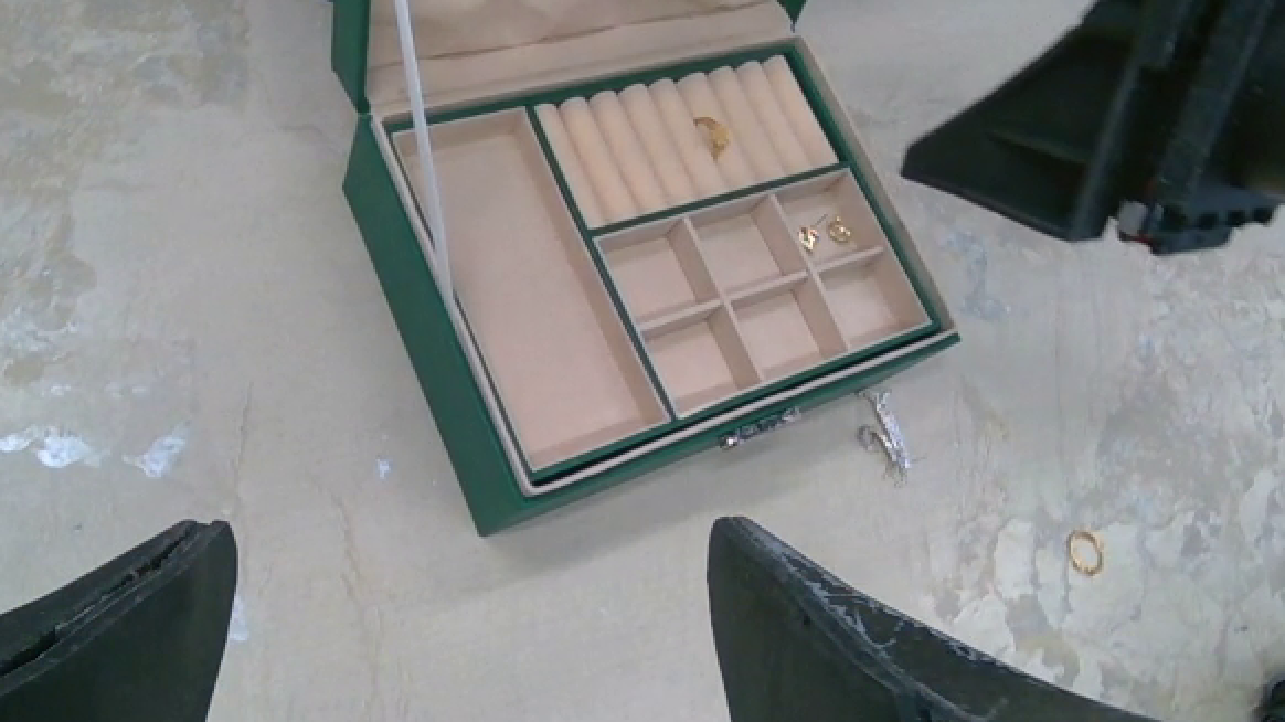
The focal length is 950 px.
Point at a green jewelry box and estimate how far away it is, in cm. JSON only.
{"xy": [656, 281], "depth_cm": 40.8}
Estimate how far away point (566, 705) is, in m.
0.384
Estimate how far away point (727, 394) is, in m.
0.398
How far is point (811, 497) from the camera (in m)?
0.447
